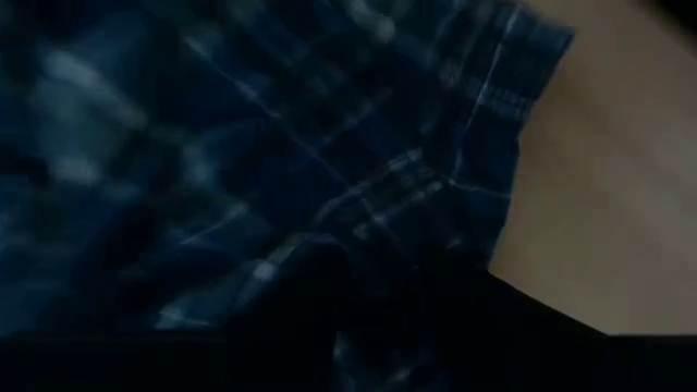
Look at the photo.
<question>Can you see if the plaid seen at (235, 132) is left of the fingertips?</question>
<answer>Yes</answer>
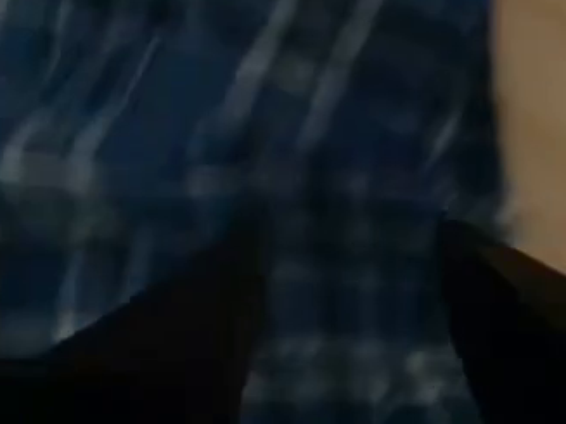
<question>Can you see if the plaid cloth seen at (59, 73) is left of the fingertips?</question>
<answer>Yes</answer>
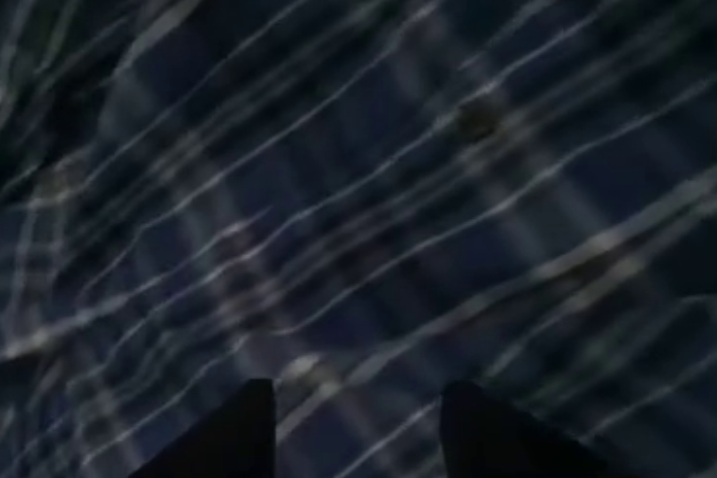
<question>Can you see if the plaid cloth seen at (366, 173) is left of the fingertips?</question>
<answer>No</answer>
